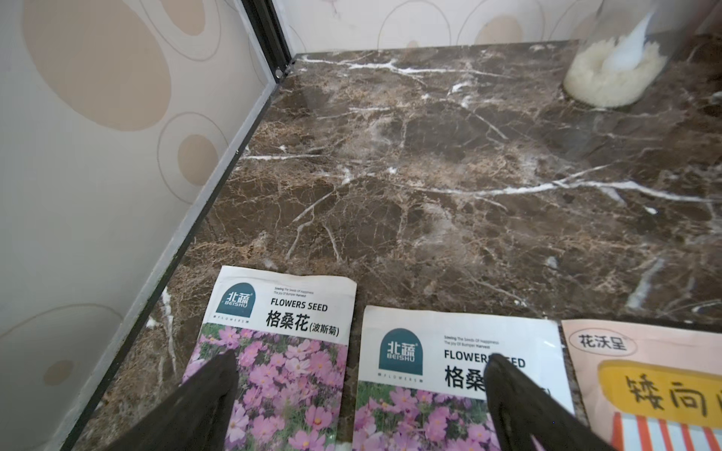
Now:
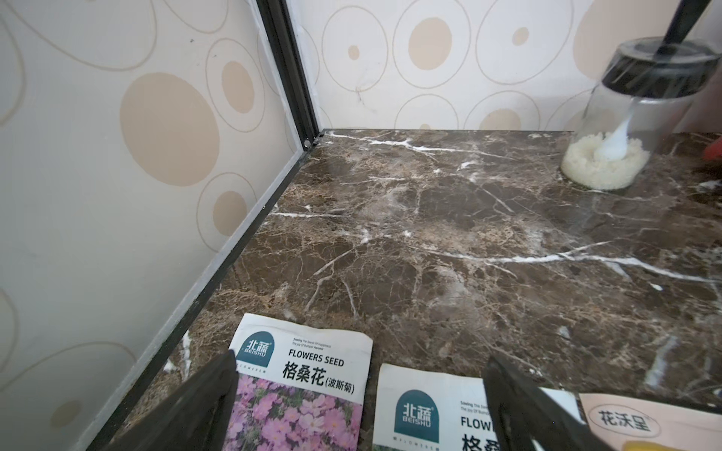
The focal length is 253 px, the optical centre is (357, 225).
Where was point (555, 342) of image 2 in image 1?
[542, 273]
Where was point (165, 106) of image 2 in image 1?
[85, 26]
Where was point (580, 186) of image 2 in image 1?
[583, 105]
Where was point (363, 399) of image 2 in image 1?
[348, 340]
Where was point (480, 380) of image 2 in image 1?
[464, 316]
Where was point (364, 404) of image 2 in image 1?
[350, 345]
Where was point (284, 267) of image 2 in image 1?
[260, 215]
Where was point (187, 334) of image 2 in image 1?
[166, 290]
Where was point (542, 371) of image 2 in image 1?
[526, 301]
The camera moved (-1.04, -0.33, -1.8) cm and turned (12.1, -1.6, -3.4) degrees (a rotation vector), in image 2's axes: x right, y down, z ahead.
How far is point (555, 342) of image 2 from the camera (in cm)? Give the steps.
Same point in image 1: (542, 273)
Lens distortion: small
With the camera's turn undone = (542, 273) rotated by (-12.1, 1.6, 3.4) degrees = (562, 346)
Shift in x = 562 - 555 = 7 px, too small to triangulate
Estimated depth: about 17.4 cm
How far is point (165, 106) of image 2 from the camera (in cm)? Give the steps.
Same point in image 1: (85, 26)
Lens distortion: small, but non-square pixels can throw off triangulation
Estimated depth: about 25.5 cm
